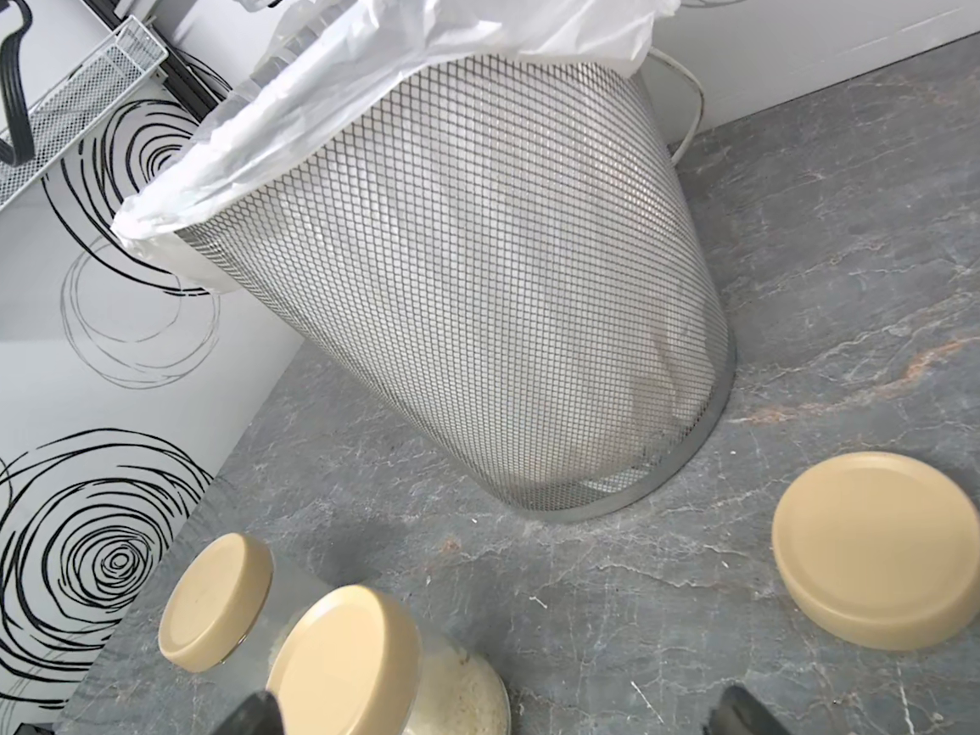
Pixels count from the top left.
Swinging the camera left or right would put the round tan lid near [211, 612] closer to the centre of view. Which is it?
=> Left
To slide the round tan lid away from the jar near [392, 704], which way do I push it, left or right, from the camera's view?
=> Left
